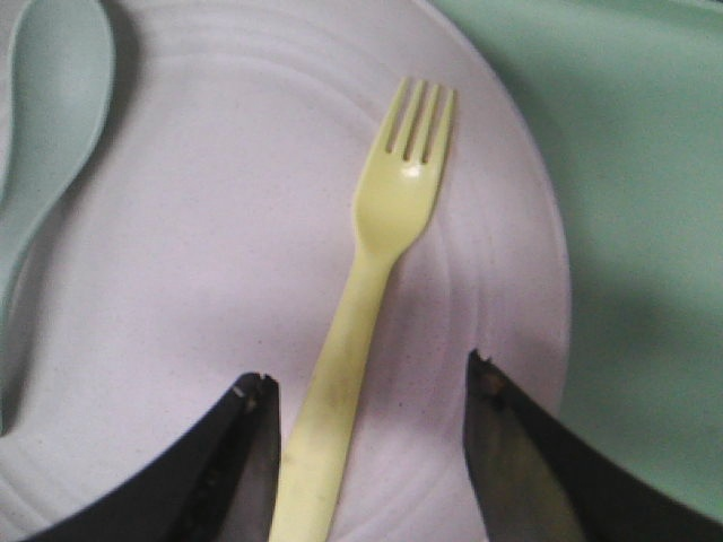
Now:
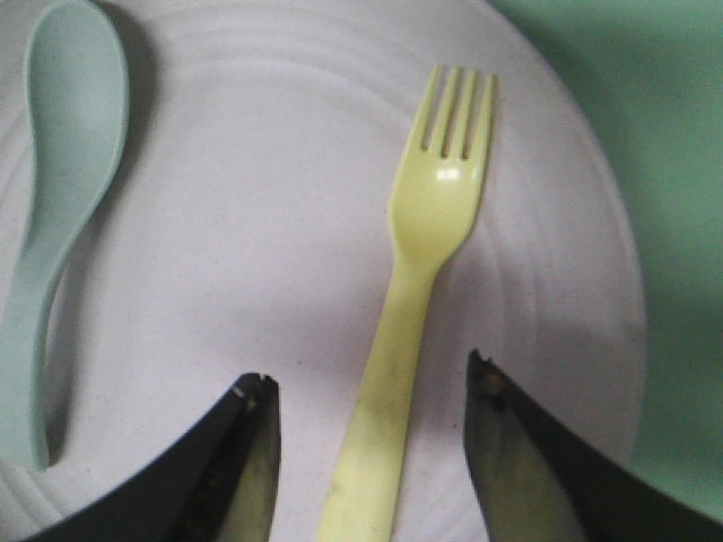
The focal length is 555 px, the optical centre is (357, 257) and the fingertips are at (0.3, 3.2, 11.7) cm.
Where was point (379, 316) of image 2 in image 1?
[338, 301]
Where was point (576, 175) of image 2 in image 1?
[520, 183]
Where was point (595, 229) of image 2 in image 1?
[533, 232]
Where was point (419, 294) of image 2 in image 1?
[376, 282]
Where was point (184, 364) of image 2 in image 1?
[147, 339]
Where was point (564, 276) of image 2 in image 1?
[504, 272]
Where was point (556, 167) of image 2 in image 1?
[503, 176]
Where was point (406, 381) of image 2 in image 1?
[358, 362]
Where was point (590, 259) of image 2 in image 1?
[527, 257]
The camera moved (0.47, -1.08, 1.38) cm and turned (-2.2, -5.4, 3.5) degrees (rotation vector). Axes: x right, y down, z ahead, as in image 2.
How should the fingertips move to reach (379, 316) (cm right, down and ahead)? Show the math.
Match in image 1: (338, 301)
Lens distortion: small
Corrected for the turn = (338, 301) rotated by (2.2, 5.4, -3.5) degrees = (392, 279)
Disparity in y = 279 - 316 = -37 px
Pixels from centre = 279 - 257 = 22 px
Depth = (focal length * move down - pixels from centre * move ahead) / disparity = (555 * (-1.08) - 22 * 1.38) / (-37) = (-599.4 - 30.36) / (-37) = -629.76 / (-37) = 17.0 cm
Right of the camera = (x - centre x) * depth / focal length = (379 - 357) * 17.0 / 555 = 0.7 cm
Down from the camera = (y - centre y) * depth / focal length = (316 - 257) * 17.0 / 555 = 1.8 cm
Offset = (right, down, depth) - fingertips = (0.7, 1.8, 17.0) - (0.3, 3.2, 11.7) = (0.4, -1.4, 5.3) cm
Would the fingertips close on that exact spot? no
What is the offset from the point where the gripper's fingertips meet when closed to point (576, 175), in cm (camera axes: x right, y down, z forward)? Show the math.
Match in image 1: (520, 183)
Lens distortion: small
Corrected for the turn = (520, 183) rotated by (2.2, 5.4, -3.5) degrees = (574, 147)
Disparity in y = 147 - 175 = -28 px
Pixels from centre = 147 - 257 = -110 px
Depth = (focal length * move down - pixels from centre * move ahead) / disparity = (555 * (-1.08) - (-110) * 1.38) / (-28) = (-599.4 - (-151.8)) / (-28) = -447.6 / (-28) = 16.0 cm
Right of the camera = (x - centre x) * depth / focal length = (576 - 357) * 16.0 / 555 = 6.3 cm
Down from the camera = (y - centre y) * depth / focal length = (175 - 257) * 16.0 / 555 = -2.4 cm
Offset = (right, down, depth) - fingertips = (6.3, -2.4, 16.0) - (0.3, 3.2, 11.7) = (6.0, -5.6, 4.3) cm
Would the fingertips close on that exact spot? no
